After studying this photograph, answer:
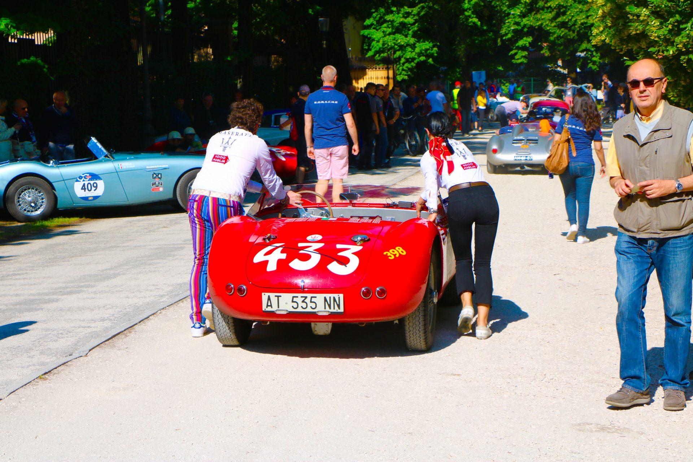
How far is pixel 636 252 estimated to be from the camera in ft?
14.6

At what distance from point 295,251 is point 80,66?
1301 cm

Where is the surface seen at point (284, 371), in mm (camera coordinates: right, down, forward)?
(-399, 909, 5254)

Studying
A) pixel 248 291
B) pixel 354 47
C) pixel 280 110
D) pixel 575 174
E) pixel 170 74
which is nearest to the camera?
pixel 248 291

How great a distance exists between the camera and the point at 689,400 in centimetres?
458

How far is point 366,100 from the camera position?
17859 millimetres

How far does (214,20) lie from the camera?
34.2 meters

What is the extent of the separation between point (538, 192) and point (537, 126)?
13.9ft

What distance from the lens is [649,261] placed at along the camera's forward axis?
4.46m

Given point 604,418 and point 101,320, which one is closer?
point 604,418

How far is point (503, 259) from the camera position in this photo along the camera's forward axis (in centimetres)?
893

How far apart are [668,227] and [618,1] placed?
53.3ft

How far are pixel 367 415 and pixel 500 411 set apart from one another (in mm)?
735

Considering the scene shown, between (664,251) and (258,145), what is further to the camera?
(258,145)

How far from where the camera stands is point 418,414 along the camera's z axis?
14.5 ft

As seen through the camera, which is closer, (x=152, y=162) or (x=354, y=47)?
(x=152, y=162)

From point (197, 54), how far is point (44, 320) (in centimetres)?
2690

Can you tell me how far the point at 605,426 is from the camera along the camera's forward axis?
4211 millimetres

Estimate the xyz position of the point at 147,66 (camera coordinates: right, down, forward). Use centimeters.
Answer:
(-551, -456, 2248)

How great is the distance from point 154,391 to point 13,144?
11.1m

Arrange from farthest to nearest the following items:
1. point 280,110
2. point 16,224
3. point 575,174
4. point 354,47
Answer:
point 354,47 > point 280,110 > point 16,224 > point 575,174

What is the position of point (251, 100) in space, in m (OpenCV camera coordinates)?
(-0.74, -1.02, 6.34)

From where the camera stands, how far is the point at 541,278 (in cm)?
796
